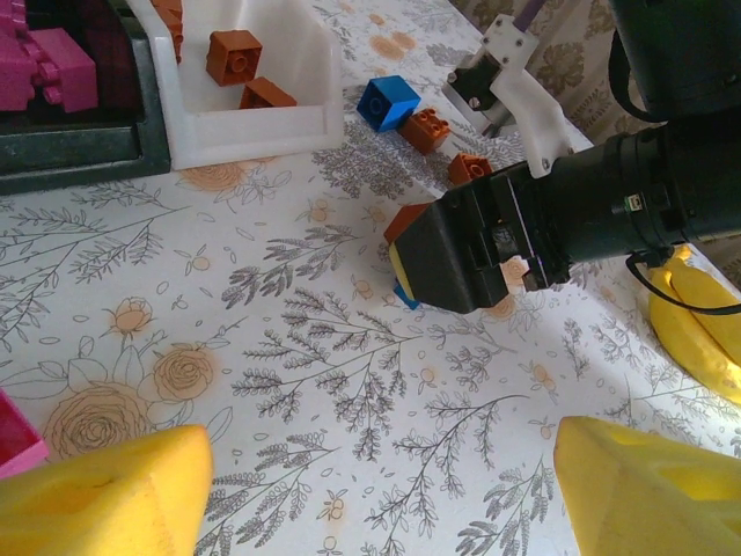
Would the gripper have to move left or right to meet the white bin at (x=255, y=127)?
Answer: Left.
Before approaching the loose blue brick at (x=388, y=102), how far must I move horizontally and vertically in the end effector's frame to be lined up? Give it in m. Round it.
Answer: Right 0.01m and up 0.04m.
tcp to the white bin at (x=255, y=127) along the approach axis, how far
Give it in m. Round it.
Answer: 0.22m.
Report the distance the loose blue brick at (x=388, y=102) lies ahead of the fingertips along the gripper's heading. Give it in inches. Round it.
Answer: 13in.
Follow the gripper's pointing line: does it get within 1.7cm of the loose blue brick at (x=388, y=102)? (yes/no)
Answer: No.
